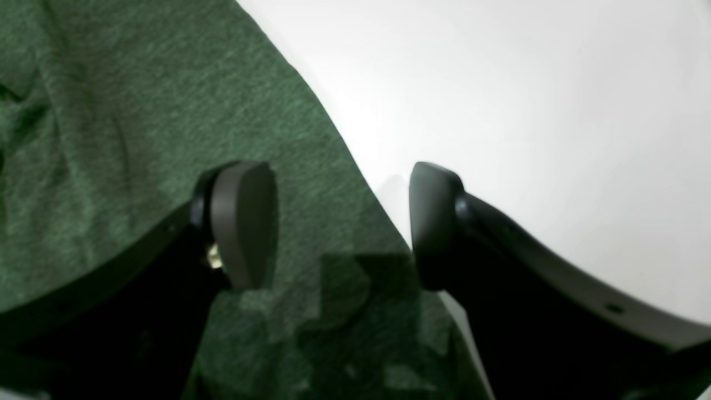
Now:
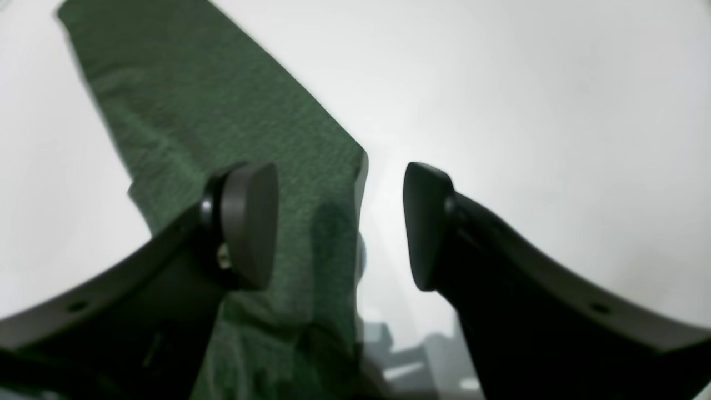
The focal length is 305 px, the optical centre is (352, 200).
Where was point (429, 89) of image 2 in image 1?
[358, 88]
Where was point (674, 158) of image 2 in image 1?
[584, 209]
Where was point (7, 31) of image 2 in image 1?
out of view
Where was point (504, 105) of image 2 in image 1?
[439, 126]
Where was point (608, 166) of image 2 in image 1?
[531, 210]
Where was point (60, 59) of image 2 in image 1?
out of view
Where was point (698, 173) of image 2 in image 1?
[601, 226]
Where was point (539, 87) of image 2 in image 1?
[476, 113]
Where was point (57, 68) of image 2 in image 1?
out of view
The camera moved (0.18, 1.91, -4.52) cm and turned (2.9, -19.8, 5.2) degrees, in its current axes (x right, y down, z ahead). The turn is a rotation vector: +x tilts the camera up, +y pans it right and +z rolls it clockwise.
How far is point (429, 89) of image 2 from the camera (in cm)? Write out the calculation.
Same point in image 1: (358, 88)
Lens distortion: small
Without the rotation = (358, 88) rotated by (-2.9, 19.8, -5.2) degrees = (457, 94)
Disparity in x = 457 - 429 = 28 px
Pixels from centre = 457 - 352 = 105 px
Depth = (focal length * move right - pixels from centre * move ahead) / disparity = (305 * 0.18 - 105 * (-4.52)) / 28 = (54.9 - (-474.6)) / 28 = 529.5 / 28 = 18.9 cm
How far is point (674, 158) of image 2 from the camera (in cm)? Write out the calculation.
Same point in image 1: (584, 209)
Lens distortion: small
Without the rotation = (584, 209) rotated by (-2.9, 19.8, -5.2) degrees = (824, 195)
Disparity in x = 824 - 674 = 150 px
Pixels from centre = 824 - 352 = 472 px
Depth = (focal length * move right - pixels from centre * move ahead) / disparity = (305 * 0.18 - 472 * (-4.52)) / 150 = (54.9 - (-2133.44)) / 150 = 2188.34 / 150 = 14.6 cm
